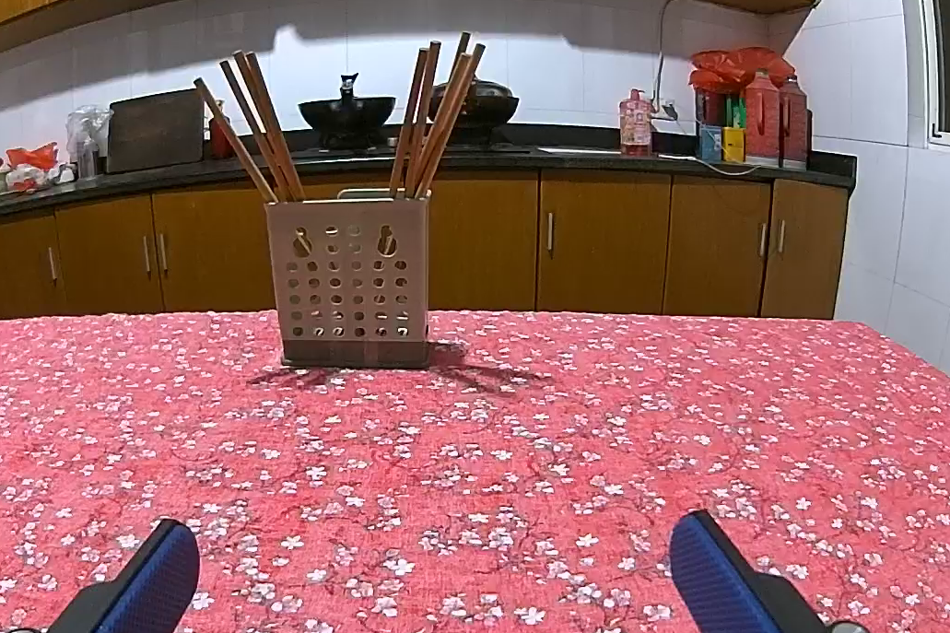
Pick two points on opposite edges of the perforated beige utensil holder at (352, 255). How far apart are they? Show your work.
Actual size: about 12.5 cm
Opposite edges: (275, 279), (427, 279)
Size in pixels = 427 - 275 = 152 px
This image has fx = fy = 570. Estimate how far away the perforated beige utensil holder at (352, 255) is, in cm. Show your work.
Depth = focal length * actual size / size in pixels = 570 * 12.5 / 152 = 46.9 cm
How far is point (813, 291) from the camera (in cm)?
166.2
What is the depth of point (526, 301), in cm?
164.7
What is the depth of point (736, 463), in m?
0.324
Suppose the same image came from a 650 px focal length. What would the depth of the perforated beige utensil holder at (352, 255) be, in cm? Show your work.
Depth = focal length * actual size / size in pixels = 650 * 12.5 / 152 = 53.5 cm
